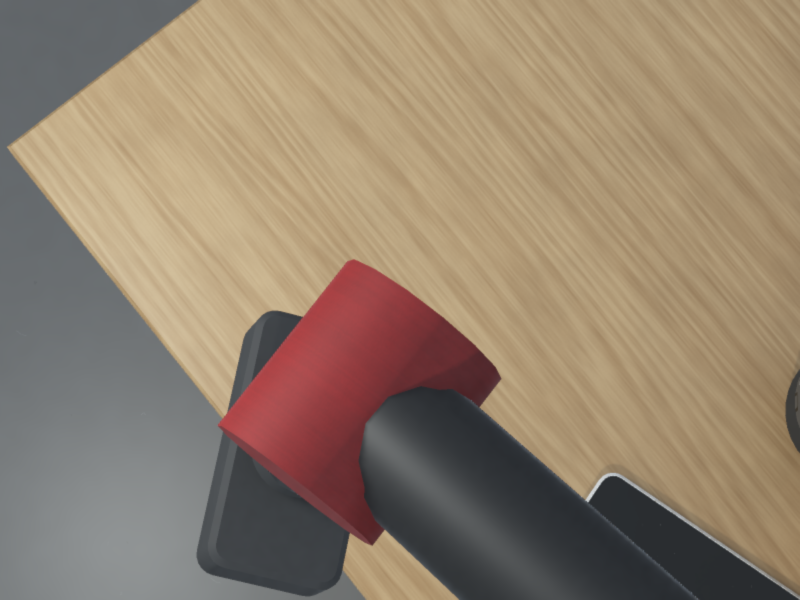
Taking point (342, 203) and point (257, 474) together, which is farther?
point (342, 203)

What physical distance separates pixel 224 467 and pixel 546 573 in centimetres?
22.9

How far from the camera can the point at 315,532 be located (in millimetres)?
1041

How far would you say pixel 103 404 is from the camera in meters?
2.168

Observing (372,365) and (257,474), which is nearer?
(372,365)

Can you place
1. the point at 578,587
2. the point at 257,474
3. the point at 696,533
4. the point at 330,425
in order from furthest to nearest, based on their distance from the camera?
1. the point at 696,533
2. the point at 257,474
3. the point at 330,425
4. the point at 578,587

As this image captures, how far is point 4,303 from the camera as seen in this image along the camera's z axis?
2185 millimetres

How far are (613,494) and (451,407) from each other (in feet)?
2.046

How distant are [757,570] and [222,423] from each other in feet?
2.146

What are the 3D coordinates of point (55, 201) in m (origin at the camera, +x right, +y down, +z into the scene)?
(-0.220, -0.063, 1.552)

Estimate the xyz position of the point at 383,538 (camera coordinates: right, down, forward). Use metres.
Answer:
(-0.010, 0.148, 1.513)

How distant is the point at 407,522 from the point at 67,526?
4.264 feet

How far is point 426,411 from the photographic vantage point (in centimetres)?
89.8

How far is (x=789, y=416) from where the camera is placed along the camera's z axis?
4.954 feet

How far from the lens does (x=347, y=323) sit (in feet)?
2.989

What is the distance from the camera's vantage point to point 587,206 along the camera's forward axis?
155.0 centimetres

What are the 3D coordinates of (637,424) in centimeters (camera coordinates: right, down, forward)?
(14.9, 7.8, 152.5)

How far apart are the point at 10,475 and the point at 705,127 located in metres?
0.850

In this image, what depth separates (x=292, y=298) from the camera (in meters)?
1.540

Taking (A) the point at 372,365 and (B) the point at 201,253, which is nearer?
(A) the point at 372,365

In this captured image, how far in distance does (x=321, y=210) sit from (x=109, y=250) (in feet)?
0.450

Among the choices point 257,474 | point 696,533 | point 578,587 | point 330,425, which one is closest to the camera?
point 578,587

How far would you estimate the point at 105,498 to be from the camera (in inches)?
84.76
